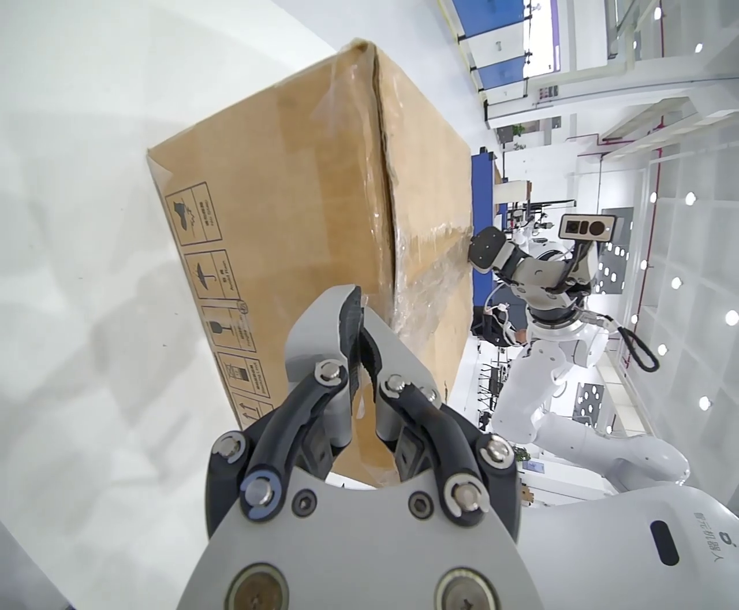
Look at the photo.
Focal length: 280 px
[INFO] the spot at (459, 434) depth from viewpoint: 2.8 inches
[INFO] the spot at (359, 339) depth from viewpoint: 4.5 inches
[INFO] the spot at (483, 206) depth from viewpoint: 43.0 inches
